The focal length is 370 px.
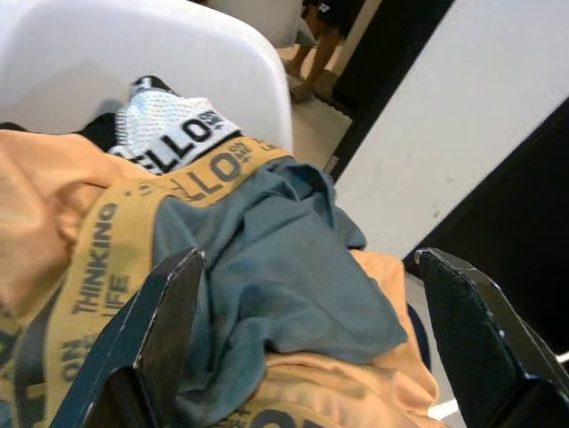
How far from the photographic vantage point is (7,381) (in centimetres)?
12.6

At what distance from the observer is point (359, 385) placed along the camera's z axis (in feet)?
0.51

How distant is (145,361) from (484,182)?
111.7cm

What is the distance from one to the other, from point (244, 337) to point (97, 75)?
0.934 feet

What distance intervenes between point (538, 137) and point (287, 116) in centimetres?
83.1

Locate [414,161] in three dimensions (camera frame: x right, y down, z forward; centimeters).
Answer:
(38.0, -15.5, 104.9)

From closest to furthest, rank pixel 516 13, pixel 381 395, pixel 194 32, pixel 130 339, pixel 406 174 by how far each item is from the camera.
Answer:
pixel 130 339 < pixel 381 395 < pixel 194 32 < pixel 516 13 < pixel 406 174

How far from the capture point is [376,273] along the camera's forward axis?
0.777 feet

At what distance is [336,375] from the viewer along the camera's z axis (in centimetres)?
15.3

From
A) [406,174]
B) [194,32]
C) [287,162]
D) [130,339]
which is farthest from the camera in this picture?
[406,174]

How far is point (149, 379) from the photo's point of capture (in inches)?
2.75

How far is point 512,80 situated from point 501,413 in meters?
1.01

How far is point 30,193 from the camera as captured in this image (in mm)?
151

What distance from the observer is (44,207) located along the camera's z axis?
5.96 inches

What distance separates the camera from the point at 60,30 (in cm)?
28.7

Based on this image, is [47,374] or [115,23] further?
[115,23]

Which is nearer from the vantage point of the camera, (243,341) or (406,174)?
(243,341)

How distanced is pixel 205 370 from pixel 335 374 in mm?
55

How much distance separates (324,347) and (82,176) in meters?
0.13

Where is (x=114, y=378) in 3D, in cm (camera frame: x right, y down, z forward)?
(-3.0, 2.9, 6.4)

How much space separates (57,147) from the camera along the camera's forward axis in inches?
6.59

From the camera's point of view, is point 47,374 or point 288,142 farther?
point 288,142

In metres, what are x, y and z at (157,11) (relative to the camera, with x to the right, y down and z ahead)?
(-0.119, -0.190, 0.337)
